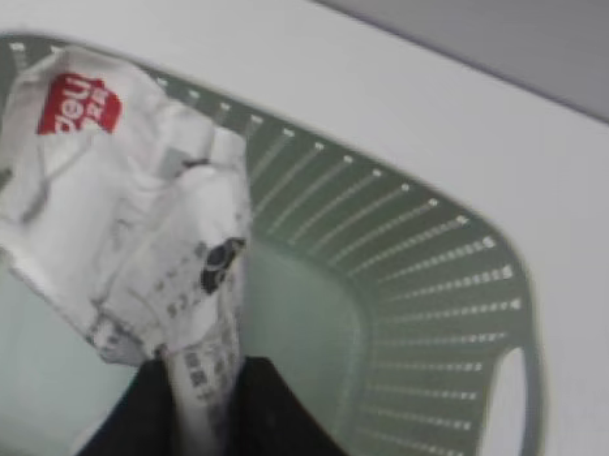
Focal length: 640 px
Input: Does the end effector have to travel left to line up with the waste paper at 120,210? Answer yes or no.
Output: Yes.
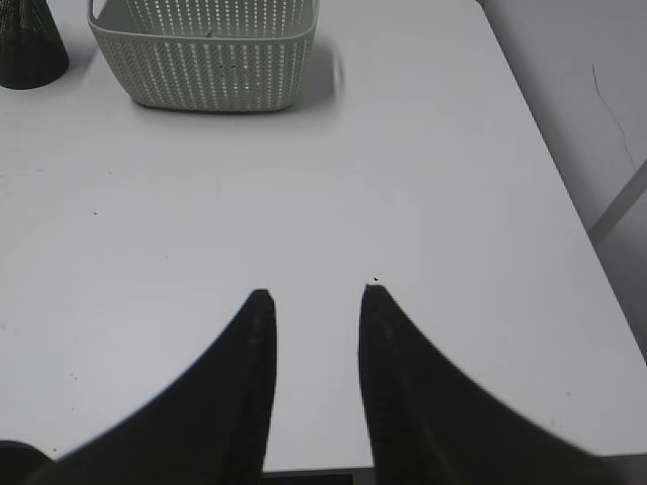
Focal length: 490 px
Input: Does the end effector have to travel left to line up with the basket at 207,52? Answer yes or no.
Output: Yes.
